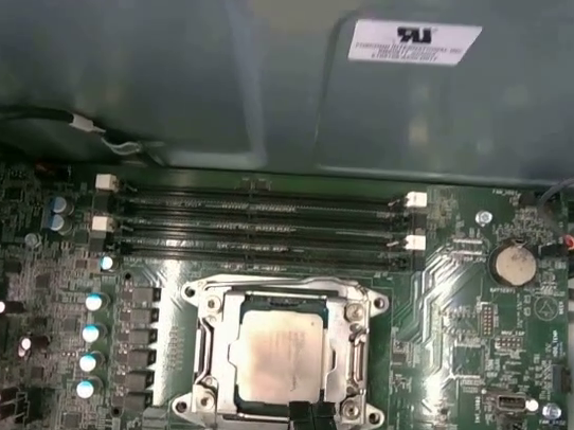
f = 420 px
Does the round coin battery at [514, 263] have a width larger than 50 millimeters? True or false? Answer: false
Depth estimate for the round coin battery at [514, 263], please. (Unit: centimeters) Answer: 20.5 centimeters.
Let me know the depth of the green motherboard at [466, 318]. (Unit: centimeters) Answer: The depth is 20.9 centimeters.
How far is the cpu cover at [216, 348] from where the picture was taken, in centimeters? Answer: 20.1 centimeters, roughly.
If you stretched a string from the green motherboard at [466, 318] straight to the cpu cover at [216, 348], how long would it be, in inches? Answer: They're about 4.9 inches apart.
